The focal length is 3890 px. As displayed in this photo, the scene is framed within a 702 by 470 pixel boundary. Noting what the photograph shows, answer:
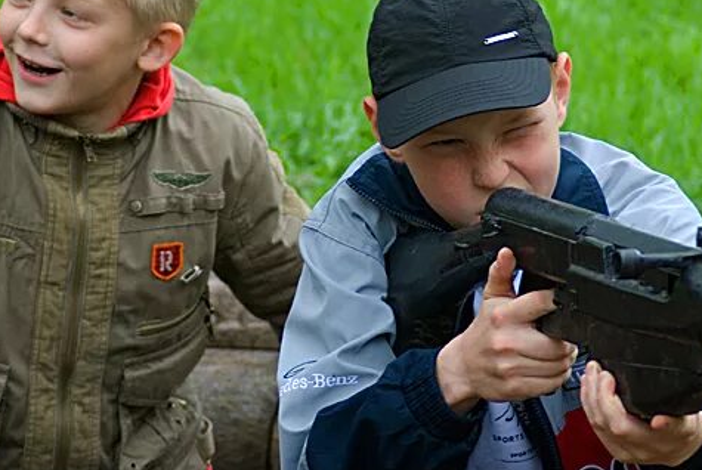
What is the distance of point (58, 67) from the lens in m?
5.99

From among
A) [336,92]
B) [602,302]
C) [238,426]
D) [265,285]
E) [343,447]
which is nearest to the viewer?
[602,302]

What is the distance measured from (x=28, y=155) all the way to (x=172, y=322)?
1.48 ft

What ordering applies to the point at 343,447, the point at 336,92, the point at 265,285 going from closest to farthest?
1. the point at 343,447
2. the point at 265,285
3. the point at 336,92

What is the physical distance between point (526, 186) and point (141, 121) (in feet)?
3.31

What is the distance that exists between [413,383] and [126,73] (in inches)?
42.6

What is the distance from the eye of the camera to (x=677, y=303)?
4.08 meters

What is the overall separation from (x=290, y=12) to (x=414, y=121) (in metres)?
8.09

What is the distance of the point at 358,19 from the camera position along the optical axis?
13160 mm

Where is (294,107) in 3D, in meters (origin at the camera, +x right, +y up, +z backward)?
(-0.17, 0.38, -11.64)

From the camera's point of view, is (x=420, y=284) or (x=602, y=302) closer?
(x=602, y=302)

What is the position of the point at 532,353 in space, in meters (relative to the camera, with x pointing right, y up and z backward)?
(0.22, -0.15, -4.80)

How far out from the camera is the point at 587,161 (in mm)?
6001

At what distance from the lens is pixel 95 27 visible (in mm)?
6003

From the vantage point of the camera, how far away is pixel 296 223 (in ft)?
22.4

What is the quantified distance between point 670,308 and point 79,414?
2308mm

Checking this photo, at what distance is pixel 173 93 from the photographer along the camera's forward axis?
6.44 meters

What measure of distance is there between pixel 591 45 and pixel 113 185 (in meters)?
6.51

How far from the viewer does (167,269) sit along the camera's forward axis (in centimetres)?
634

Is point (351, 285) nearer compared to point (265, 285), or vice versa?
point (351, 285)

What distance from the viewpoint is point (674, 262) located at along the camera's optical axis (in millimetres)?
4076

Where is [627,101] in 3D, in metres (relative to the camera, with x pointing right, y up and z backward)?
(0.81, 0.39, -11.44)
